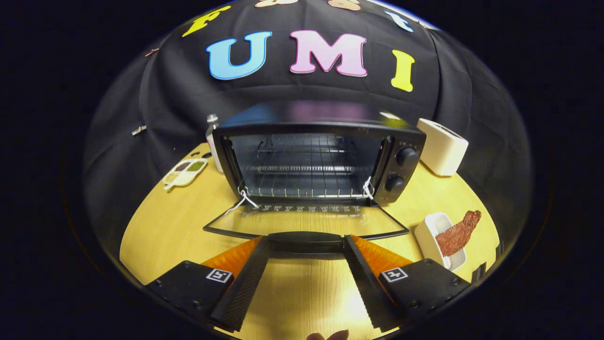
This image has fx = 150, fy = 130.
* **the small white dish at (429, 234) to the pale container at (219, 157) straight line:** 367 millimeters
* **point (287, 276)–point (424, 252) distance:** 236 millimeters
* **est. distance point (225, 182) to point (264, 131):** 261 millimeters
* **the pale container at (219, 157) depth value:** 211 millimeters
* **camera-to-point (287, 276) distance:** 185 millimeters
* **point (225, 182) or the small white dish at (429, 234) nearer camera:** The small white dish at (429, 234)
